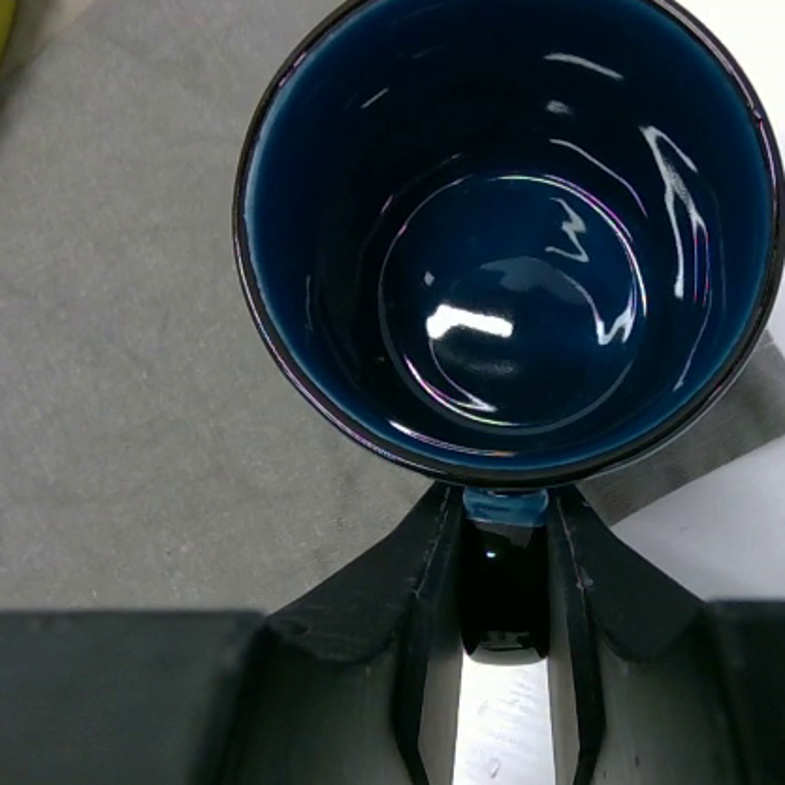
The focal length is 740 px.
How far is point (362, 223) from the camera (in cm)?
15.6
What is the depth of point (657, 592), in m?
0.085
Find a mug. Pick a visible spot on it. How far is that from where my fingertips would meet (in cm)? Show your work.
Where the fingertips would meet: pixel (503, 491), depth ≈ 14.9 cm
Mug: pixel (512, 191), depth ≈ 16.2 cm
Ahead = object depth - fingertip depth = 16.2 - 14.9 = 1.3 cm
Right of the fingertips ≈ 0.2 cm
Down from the fingertips ≈ -6.4 cm
Straight-line distance = √(ahead² + right² + down²) = √(1.3² + 0.2² + (-6.4)²) = 6.5 cm
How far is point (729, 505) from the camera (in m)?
0.201
